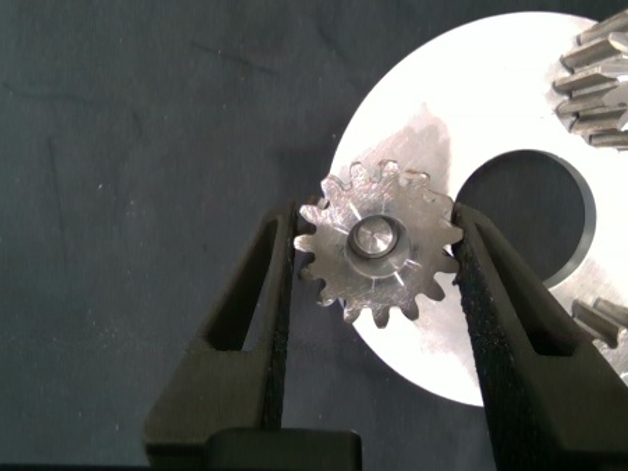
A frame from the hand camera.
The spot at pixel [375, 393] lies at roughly 17.4 cm from the camera.
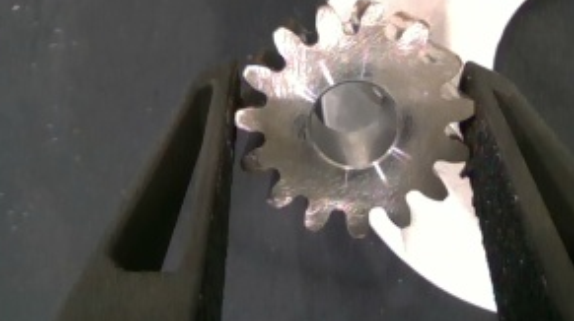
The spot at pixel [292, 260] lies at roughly 18.2 cm from the camera.
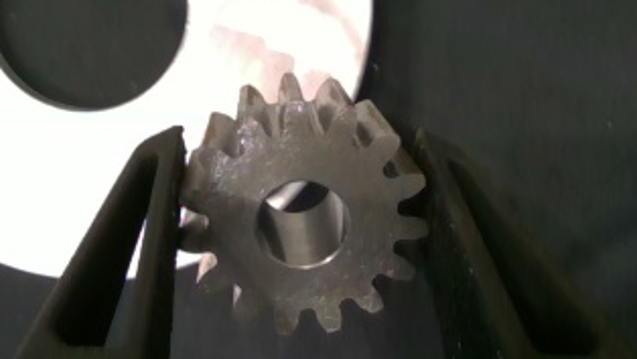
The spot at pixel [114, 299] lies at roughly 8.8 cm from the camera.
